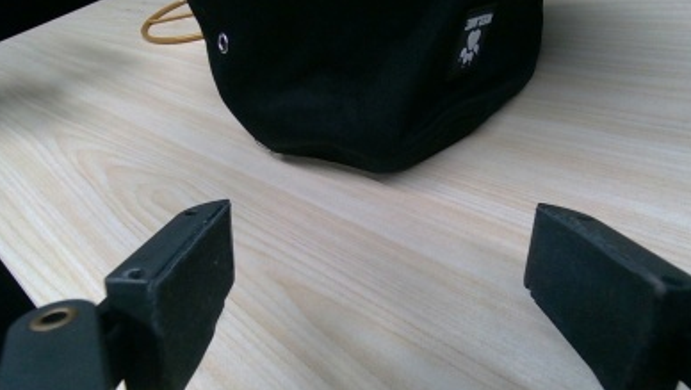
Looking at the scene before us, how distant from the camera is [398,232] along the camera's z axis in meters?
0.16

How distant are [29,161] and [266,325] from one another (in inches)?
9.25

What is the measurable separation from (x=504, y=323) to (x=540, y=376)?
0.059 feet

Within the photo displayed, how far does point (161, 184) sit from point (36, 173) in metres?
0.10

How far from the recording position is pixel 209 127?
0.25 meters

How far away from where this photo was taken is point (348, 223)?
0.17 m

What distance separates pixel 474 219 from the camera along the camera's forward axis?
0.16 metres

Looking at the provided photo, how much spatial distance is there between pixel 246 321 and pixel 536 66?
212 millimetres

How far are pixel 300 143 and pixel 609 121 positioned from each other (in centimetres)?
14.8

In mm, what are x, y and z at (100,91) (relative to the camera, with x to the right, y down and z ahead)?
(-209, -88, 326)

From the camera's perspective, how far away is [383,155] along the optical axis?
174 millimetres

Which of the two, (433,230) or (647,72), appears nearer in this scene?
(433,230)

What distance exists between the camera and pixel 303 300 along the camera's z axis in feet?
0.48

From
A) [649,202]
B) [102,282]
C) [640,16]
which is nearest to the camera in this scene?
[649,202]

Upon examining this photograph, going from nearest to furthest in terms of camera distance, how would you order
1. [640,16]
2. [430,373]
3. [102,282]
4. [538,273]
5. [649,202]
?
[538,273]
[430,373]
[649,202]
[102,282]
[640,16]

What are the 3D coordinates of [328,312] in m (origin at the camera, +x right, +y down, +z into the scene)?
(-0.006, 0.043, 0.141)

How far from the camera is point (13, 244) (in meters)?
0.20

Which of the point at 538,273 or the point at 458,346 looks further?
the point at 458,346

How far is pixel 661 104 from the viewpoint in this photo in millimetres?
186

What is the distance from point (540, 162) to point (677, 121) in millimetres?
66

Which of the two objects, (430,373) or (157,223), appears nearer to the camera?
(430,373)

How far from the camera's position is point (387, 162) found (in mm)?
177

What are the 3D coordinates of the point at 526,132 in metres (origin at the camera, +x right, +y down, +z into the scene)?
(0.088, -0.030, 0.189)
